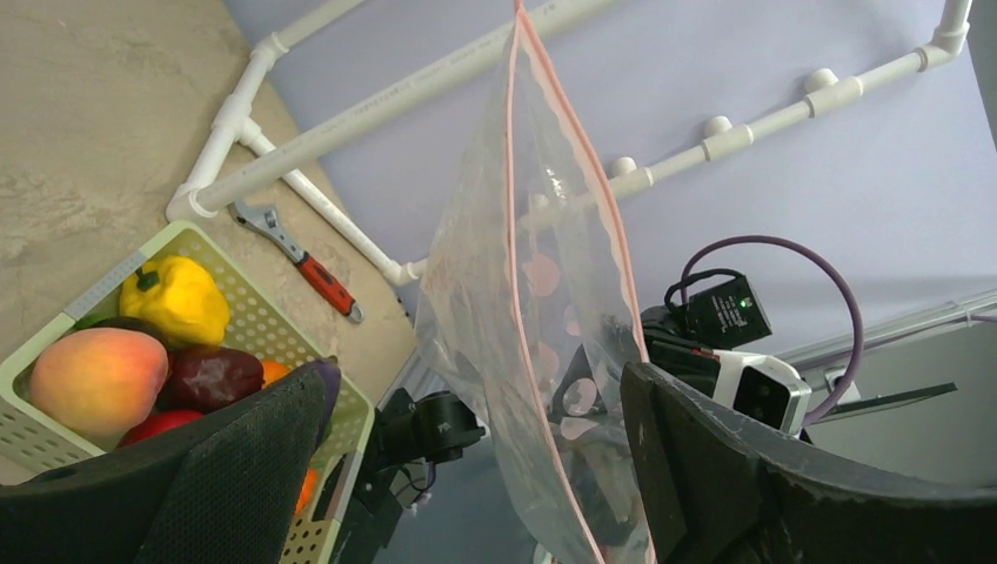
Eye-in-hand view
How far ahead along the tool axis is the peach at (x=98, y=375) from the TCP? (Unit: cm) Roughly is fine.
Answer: ~9 cm
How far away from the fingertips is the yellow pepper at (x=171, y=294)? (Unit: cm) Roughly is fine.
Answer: ~41 cm
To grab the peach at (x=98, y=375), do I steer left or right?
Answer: Left
